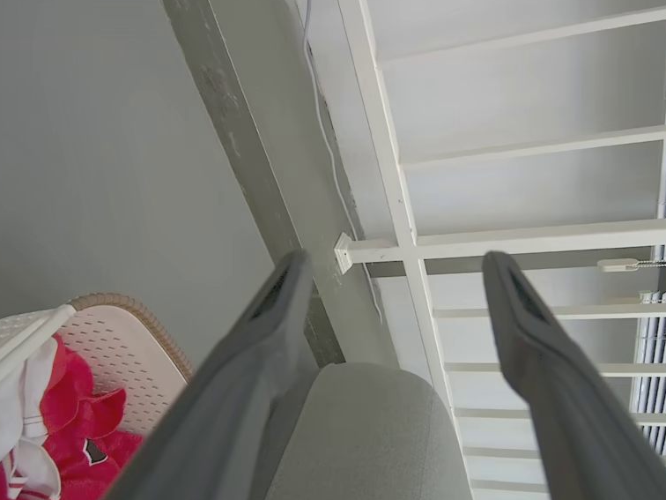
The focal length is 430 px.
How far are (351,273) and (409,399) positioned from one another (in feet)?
1.33

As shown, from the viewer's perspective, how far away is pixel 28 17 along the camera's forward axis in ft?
1.51

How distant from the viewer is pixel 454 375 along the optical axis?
1.20 m

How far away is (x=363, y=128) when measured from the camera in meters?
1.02

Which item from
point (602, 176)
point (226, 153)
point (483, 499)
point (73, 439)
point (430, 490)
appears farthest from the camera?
point (483, 499)

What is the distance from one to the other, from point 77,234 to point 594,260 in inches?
38.92

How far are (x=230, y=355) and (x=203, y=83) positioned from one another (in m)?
0.69

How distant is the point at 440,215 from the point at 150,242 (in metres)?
0.74

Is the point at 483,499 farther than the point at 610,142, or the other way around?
the point at 483,499

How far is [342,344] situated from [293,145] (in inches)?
17.33

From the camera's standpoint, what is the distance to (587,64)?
81.9 cm

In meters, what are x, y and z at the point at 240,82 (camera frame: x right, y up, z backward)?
(-0.142, 0.258, -0.674)

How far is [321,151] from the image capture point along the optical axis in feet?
3.05

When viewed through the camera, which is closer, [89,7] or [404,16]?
[89,7]

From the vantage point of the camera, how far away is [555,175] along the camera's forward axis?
96.3 cm

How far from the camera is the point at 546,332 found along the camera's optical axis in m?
0.07

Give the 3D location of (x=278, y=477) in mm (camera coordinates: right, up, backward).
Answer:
(-77, -326, -631)

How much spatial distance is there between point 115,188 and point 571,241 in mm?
772

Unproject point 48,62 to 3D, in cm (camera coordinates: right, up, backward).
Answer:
(-30.4, 20.1, -47.9)

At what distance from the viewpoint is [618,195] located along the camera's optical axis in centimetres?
94.4

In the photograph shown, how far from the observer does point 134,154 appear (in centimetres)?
57.8

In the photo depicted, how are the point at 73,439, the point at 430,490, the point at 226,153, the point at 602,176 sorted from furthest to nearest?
1. the point at 602,176
2. the point at 226,153
3. the point at 430,490
4. the point at 73,439

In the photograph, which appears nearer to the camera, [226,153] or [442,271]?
[226,153]
